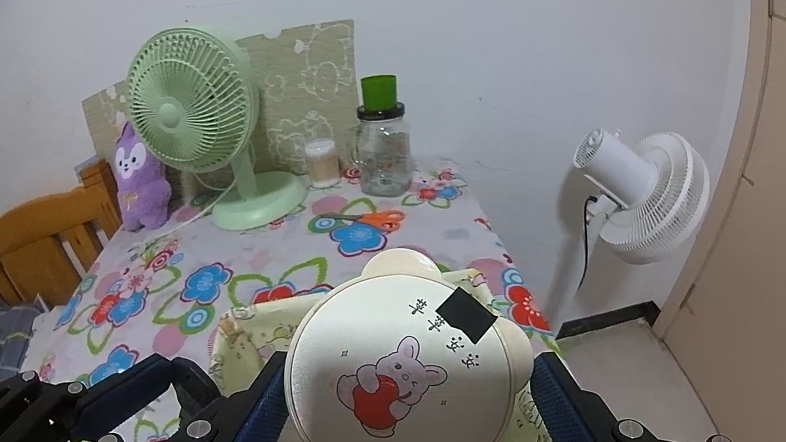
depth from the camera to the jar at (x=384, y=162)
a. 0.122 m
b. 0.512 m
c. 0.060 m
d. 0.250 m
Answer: b
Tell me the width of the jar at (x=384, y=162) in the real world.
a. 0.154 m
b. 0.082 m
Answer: b
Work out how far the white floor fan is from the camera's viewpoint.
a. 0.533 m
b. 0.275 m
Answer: a
